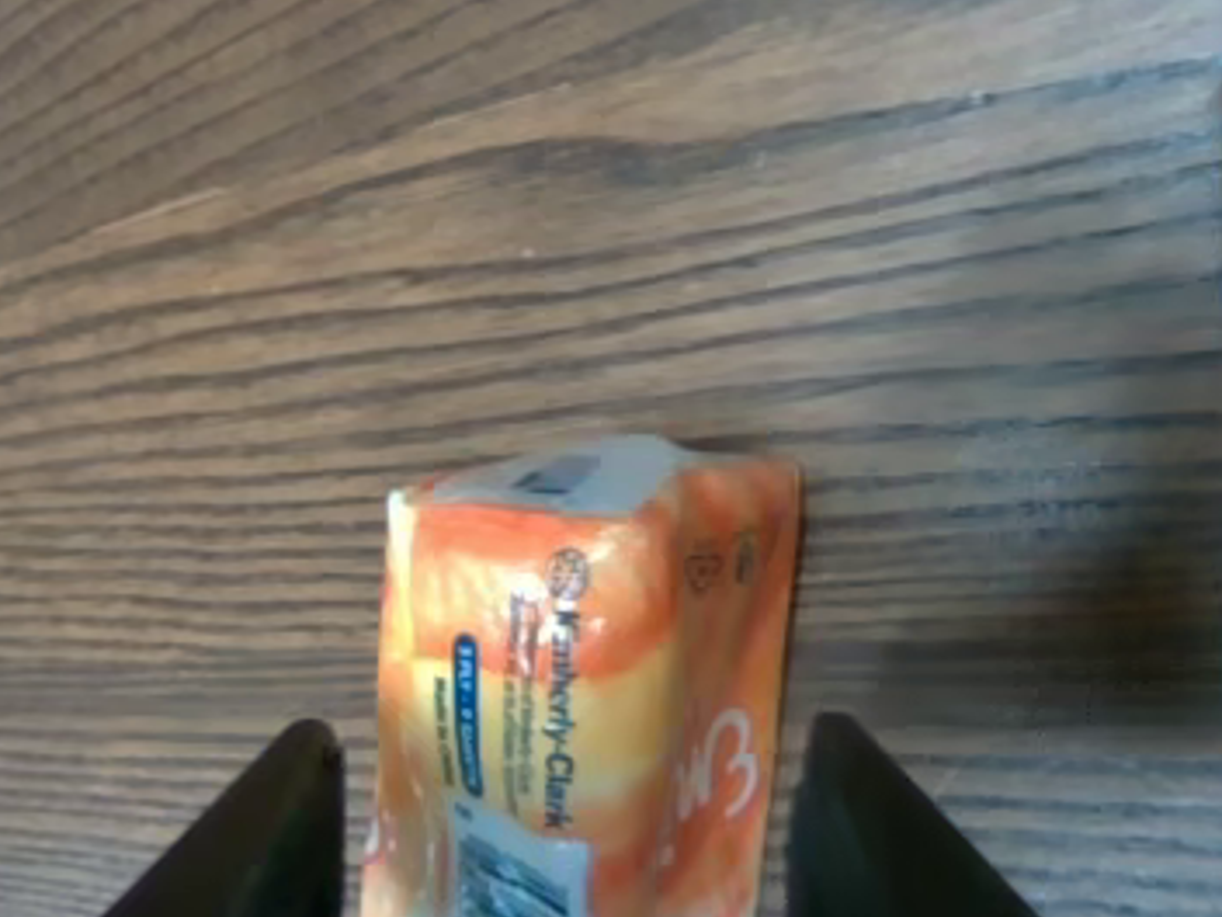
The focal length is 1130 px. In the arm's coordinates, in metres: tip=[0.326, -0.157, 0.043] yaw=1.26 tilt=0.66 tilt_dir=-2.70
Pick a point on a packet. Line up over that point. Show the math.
Packet: pixel (588, 585)
Where the gripper would land: (537, 779)
Error right in the picture ≈ 0.007 m
Error up in the picture ≈ 0.018 m
Picture right, in the arm's axes = (cos(yaw), sin(yaw)) = (cos(1.26), sin(1.26)) = (0.306, 0.952)
Picture up, in the arm's axes = (-sin(yaw), cos(yaw)) = (-0.952, 0.306)
Move = error right · picture right + error up · picture up = 0.007 · (0.306, 0.952) + 0.018 · (-0.952, 0.306) = (-0.015, 0.012) m
Target = tip + move = (0.326, -0.157) + (-0.015, 0.012) = (0.311, -0.145) m
Distance to move = √((-0.015)² + 0.012²) = 0.019 m
Already lined up (within 0.02 m)? 0.019 < 0.02, so yes
